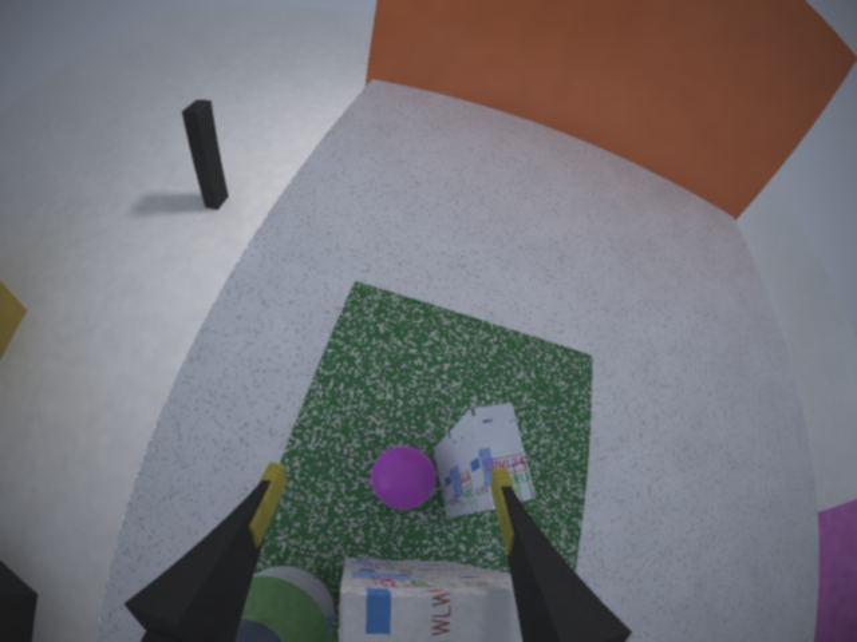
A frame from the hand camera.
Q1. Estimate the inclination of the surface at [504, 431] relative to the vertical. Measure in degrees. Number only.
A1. 90

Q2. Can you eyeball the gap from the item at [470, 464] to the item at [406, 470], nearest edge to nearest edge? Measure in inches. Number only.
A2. 0.3

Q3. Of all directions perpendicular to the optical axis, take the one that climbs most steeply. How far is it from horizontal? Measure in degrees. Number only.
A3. 34

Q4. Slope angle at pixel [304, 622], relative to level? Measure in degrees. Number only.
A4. 59

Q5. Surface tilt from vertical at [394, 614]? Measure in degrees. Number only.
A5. 90

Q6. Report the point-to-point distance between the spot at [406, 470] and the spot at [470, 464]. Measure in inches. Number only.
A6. 1.8

